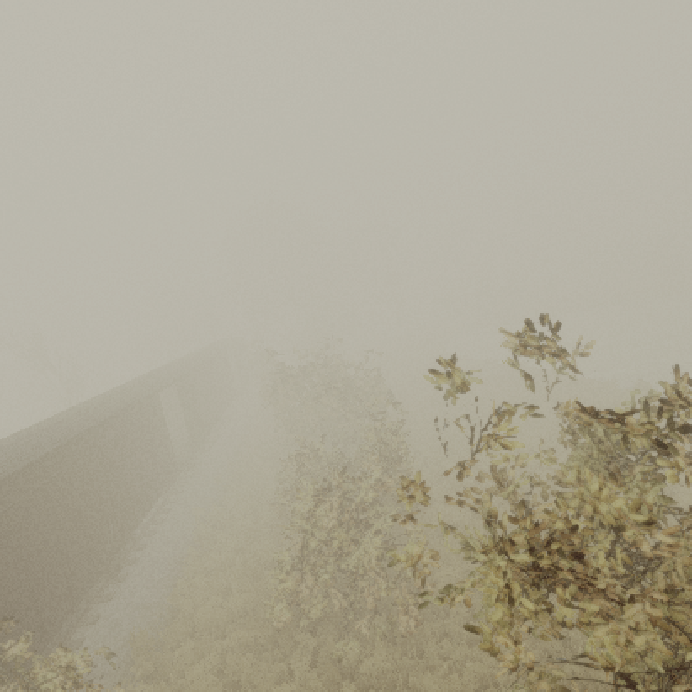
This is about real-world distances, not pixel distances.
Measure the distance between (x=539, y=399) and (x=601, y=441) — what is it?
21.8 m

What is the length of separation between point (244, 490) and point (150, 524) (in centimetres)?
416

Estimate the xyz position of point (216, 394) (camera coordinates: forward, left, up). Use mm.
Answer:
(32479, 7981, -3036)

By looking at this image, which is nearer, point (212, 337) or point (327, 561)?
point (327, 561)

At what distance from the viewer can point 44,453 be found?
12.4 m

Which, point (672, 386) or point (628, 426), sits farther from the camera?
point (672, 386)

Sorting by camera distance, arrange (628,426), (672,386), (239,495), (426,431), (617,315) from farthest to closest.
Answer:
(617,315), (426,431), (239,495), (672,386), (628,426)

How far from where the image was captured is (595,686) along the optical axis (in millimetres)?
9253

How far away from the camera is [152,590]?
15.2m

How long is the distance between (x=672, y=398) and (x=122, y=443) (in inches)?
632

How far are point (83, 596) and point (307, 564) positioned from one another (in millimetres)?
5711

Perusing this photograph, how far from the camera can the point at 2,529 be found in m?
10.4

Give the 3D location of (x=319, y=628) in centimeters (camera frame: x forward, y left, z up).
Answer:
(1224, 65, -649)

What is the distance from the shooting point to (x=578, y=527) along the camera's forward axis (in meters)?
4.66

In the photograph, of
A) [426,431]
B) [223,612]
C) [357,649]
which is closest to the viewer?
[357,649]

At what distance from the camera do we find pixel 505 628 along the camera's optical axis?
458 centimetres

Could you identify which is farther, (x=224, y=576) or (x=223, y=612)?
(x=224, y=576)
